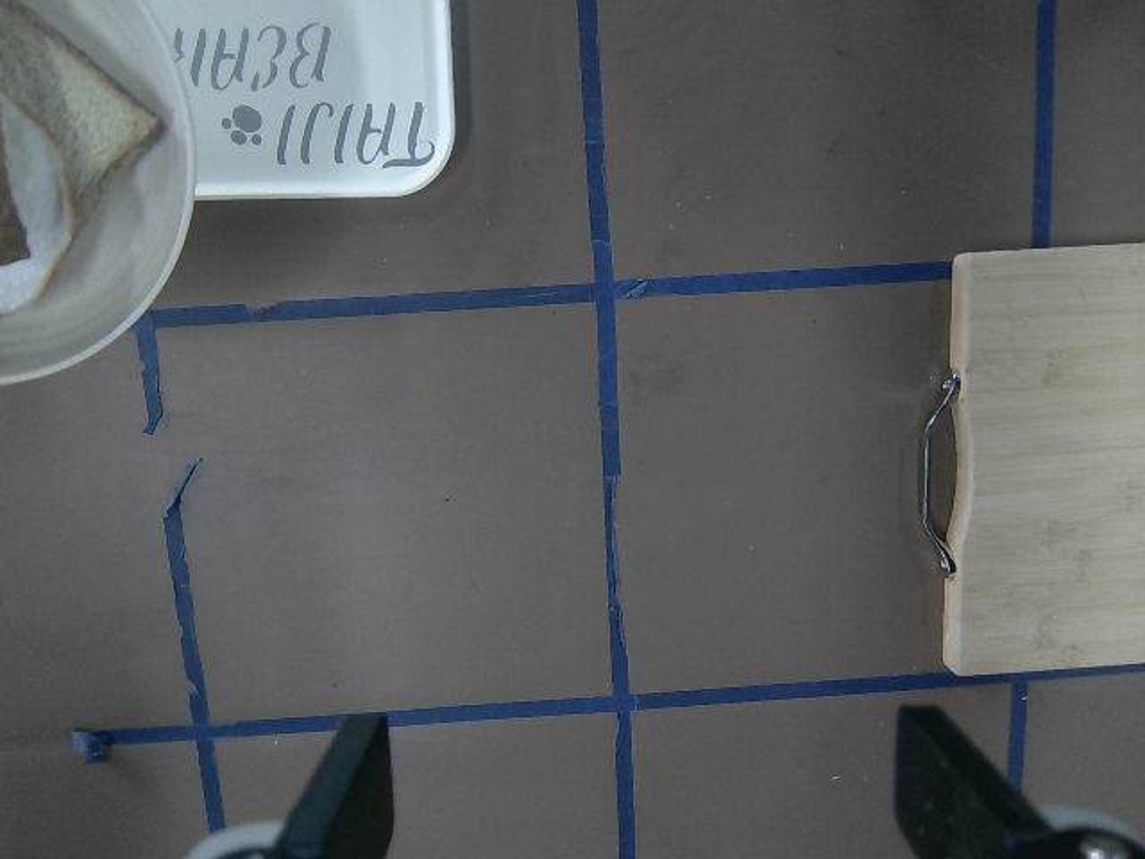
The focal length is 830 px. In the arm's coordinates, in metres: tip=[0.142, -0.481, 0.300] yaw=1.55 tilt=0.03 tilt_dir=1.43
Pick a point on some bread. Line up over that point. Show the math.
Bread: pixel (101, 129)
Going straight down, the gripper lands at: (581, 472)
Error right in the picture ~ -0.186 m
Error up in the picture ~ 0.157 m
Picture right, in the arm's axes = (cos(yaw), sin(yaw)) = (cos(1.55), sin(1.55)) = (0.021, 1.000)
Picture up, in the arm's axes = (-sin(yaw), cos(yaw)) = (-1.000, 0.021)
Move = error right * picture right + error up * picture up = -0.186 * (0.021, 1.000) + 0.157 * (-1.000, 0.021) = (-0.161, -0.183) m
Goal = tip + move = (0.142, -0.481) + (-0.161, -0.183) = (-0.019, -0.664) m
Distance to move = sqrt((-0.161)**2 + (-0.183)**2) = 0.244 m
Already lined up (within 0.02 m)? 0.244 >= 0.02, so no
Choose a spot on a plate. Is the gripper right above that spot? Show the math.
Plate: pixel (113, 272)
Going straight down, the gripper lands at: (581, 472)
Error right in the picture ~ -0.188 m
Error up in the picture ~ 0.103 m
Picture right, in the arm's axes = (cos(yaw), sin(yaw)) = (cos(1.55), sin(1.55)) = (0.021, 1.000)
Picture up, in the arm's axes = (-sin(yaw), cos(yaw)) = (-1.000, 0.021)
Move = error right * picture right + error up * picture up = -0.188 * (0.021, 1.000) + 0.103 * (-1.000, 0.021) = (-0.107, -0.186) m
Goal = tip + move = (0.142, -0.481) + (-0.107, -0.186) = (0.035, -0.667) m
Distance to move = sqrt((-0.107)**2 + (-0.186)**2) = 0.215 m
Lined up (within 0.02 m)? 0.215 >= 0.02, so no
